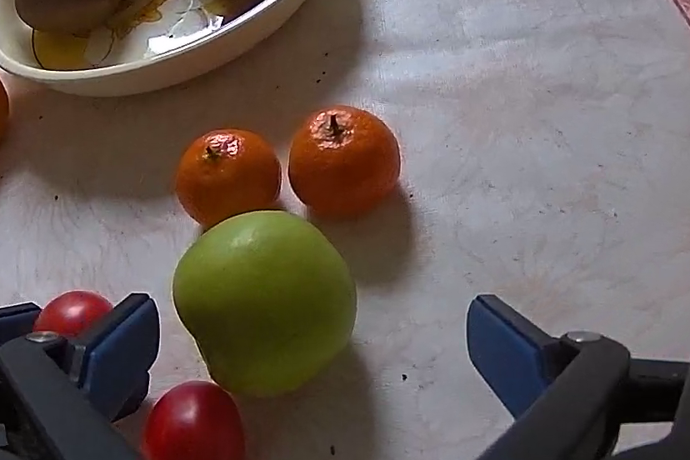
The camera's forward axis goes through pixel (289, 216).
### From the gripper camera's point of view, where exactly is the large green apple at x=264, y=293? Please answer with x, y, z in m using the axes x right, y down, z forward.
(-0.011, 0.036, 0.160)

